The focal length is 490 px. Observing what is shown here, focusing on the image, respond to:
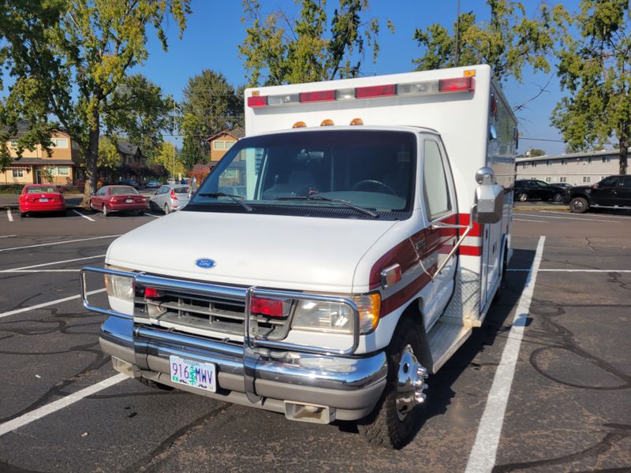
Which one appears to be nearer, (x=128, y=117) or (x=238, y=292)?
(x=238, y=292)

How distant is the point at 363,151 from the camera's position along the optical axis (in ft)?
12.5

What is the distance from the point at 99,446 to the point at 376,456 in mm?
1815

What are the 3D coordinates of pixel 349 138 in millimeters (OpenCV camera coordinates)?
(267, -783, 3910)

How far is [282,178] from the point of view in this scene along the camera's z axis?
3979 millimetres

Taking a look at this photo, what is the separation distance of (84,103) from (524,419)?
2764 centimetres

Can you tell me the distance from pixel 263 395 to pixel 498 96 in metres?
3.90

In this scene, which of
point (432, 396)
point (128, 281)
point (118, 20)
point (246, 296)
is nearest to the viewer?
point (246, 296)

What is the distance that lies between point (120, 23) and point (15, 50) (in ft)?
17.2

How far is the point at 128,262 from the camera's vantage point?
3176 millimetres

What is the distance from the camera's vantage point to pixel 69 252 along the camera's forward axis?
37.2 feet

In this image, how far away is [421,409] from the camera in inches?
148

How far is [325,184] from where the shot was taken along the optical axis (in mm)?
3748

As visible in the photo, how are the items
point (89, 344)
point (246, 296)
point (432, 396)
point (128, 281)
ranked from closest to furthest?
point (246, 296), point (128, 281), point (432, 396), point (89, 344)

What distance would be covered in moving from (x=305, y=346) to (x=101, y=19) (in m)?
27.2

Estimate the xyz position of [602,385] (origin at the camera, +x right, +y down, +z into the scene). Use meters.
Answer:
(2.48, 1.29, 4.23)

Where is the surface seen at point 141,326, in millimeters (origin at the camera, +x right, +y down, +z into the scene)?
(-1107, 575, 3121)

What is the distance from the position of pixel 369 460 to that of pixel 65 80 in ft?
90.7

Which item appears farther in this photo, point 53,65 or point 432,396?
point 53,65

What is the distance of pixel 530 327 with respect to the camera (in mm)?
5871

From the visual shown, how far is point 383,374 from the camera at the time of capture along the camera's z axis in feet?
8.88

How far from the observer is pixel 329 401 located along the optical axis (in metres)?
2.57

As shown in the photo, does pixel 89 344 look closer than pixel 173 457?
No
